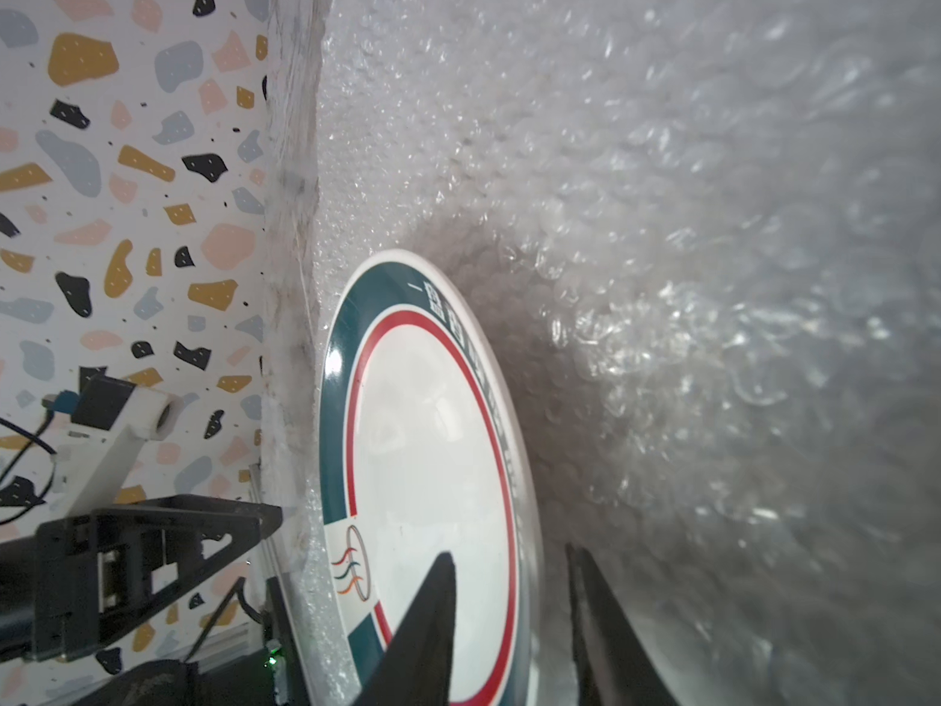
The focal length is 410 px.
Does the bubble wrap at [751, 203] lie left or right of the jaws? Answer: Right.
Where's the plate at [426, 484] relative to the claw, left or right? Answer: Left.
How far to go forward till I'm level with the plate at [426, 484]? Answer: About 0.057m.
How far away does the bubble wrap at [751, 203] sit from the point where this was shot? Answer: About 0.073m.
